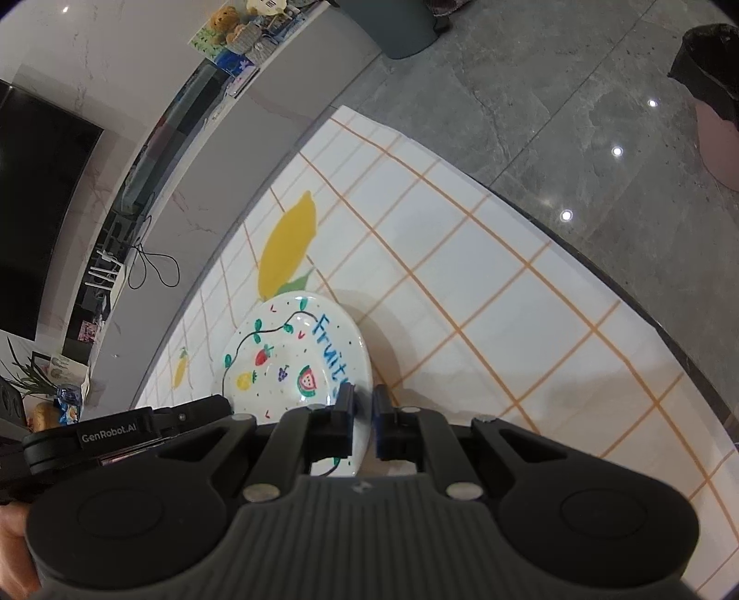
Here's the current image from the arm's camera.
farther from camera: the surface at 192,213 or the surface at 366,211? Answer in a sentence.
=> For the surface at 192,213 versus the surface at 366,211, the deeper object is the surface at 192,213.
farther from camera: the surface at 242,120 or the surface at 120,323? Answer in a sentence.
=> For the surface at 242,120 versus the surface at 120,323, the deeper object is the surface at 120,323.
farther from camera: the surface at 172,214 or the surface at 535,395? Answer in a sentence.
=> For the surface at 172,214 versus the surface at 535,395, the deeper object is the surface at 172,214.
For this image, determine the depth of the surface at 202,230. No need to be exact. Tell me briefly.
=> The surface at 202,230 sits 1225 millimetres from the camera.
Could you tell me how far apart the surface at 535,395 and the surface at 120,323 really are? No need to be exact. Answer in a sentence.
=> The distance separating the surface at 535,395 and the surface at 120,323 is roughly 1629 millimetres.
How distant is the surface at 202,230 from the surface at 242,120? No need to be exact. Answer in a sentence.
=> The surface at 242,120 and the surface at 202,230 are 452 millimetres apart.
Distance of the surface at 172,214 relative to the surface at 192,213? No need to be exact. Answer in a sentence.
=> From the surface at 192,213 to the surface at 172,214 it is 81 millimetres.
